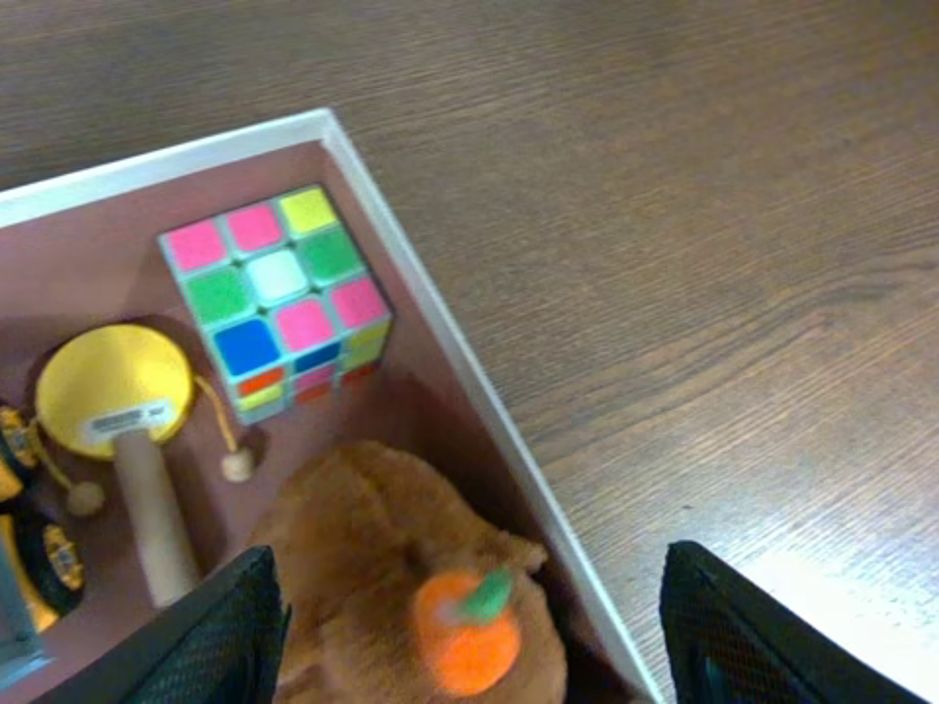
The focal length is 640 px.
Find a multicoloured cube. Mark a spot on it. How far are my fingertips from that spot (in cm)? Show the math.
Where the fingertips would meet: pixel (472, 578), depth ≈ 9.5 cm
Multicoloured cube: pixel (284, 296), depth ≈ 20.3 cm
Ahead = object depth − fingertip depth = 20.3 − 9.5 = 10.8 cm
Right of the fingertips ≈ -6.1 cm
Down from the fingertips ≈ -5.2 cm
Distance = √(ahead² + right² + down²) = √(10.8² + (-6.1)² + (-5.2)²) = 13.4 cm
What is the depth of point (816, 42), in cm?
41.9
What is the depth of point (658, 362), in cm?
29.8
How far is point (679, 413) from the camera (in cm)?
29.1
